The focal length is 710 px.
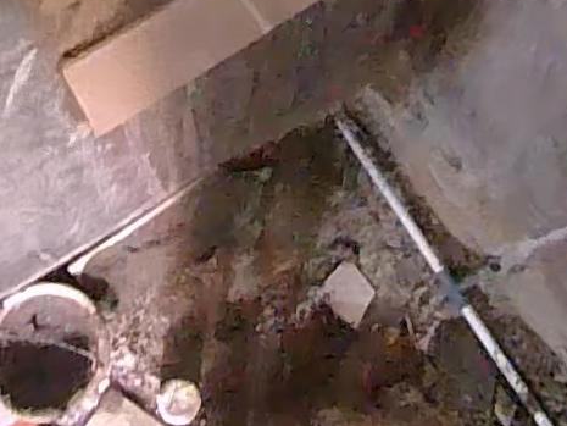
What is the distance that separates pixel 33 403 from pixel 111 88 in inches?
35.33

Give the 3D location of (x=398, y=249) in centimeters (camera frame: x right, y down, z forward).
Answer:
(28.9, 9.3, 185.6)

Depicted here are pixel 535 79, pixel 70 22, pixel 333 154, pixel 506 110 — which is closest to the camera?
pixel 70 22

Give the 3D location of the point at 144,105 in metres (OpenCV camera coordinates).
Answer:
(-0.177, -0.137, 0.893)

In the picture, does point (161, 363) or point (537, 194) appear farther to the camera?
point (161, 363)

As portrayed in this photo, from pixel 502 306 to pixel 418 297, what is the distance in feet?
0.642

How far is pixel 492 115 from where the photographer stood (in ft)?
4.276

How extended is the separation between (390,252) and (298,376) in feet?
1.299

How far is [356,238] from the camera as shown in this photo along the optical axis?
1.851m

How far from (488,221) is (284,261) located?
1.613 feet

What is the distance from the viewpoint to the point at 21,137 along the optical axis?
2.448ft

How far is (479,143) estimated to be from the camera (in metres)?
1.378

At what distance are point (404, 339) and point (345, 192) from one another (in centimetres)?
40.0

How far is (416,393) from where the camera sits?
1.751 metres

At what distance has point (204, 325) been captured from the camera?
1.678 meters

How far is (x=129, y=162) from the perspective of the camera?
1074 millimetres

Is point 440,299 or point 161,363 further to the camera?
point 440,299

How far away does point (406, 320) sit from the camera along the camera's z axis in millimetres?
1841

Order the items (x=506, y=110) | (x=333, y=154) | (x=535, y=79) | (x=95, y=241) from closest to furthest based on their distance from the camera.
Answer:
(x=535, y=79) → (x=506, y=110) → (x=95, y=241) → (x=333, y=154)

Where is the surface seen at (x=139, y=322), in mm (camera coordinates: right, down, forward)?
(-324, 247, 1572)

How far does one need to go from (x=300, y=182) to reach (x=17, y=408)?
84.6 cm

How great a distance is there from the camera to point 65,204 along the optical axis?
1046mm

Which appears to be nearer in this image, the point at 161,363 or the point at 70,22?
the point at 70,22
